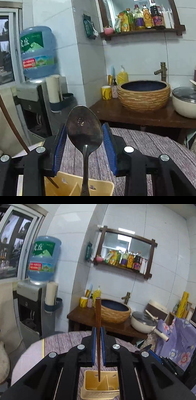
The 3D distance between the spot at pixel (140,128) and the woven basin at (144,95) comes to 20 cm.
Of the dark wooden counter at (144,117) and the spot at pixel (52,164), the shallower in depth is the spot at pixel (52,164).
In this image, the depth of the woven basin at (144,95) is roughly 65 cm.
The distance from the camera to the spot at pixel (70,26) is 75 cm.
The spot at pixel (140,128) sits 69 cm from the camera.
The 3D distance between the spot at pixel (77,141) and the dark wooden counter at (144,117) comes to 63 cm.
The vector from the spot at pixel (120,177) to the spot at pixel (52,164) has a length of 34 cm.
